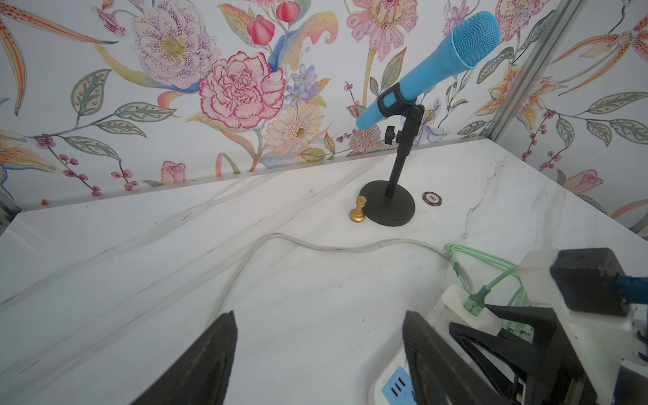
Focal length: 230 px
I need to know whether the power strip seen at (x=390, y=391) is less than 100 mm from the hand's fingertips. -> no
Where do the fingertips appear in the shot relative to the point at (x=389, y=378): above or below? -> above
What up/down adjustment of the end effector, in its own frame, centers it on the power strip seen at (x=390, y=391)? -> down by 183 mm
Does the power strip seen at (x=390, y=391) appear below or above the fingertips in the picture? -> below
